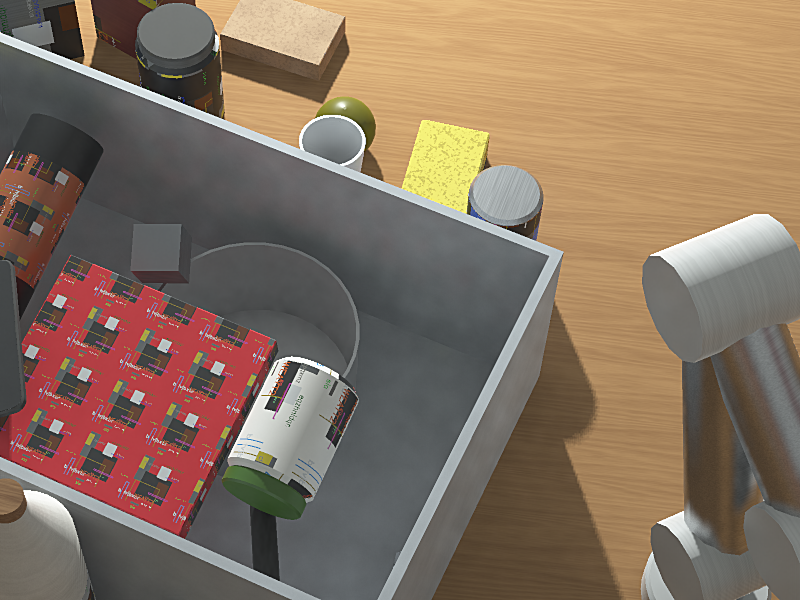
Distance of the sponge at x=446, y=163 from the lens? No need to be exact. Tell me briefly.
1.8 m, roughly.
In this image, which is closer: the box at x=284, y=35 or the block at x=161, y=253? Answer in a sentence.
The block is the nearer one.
What's the distance to the point at x=176, y=422 from the camera position? No need to be exact. Answer in a sentence.
I'd say 1.5 m.
what is distance of the jar at x=181, y=57 to the camera
No need to be exact. Tell me briefly.
Maybe 1.8 m.
Find the distance between the point at x=421, y=376 and the camera. No need to be exact. Tell me briefly.
Close to 1.7 m.
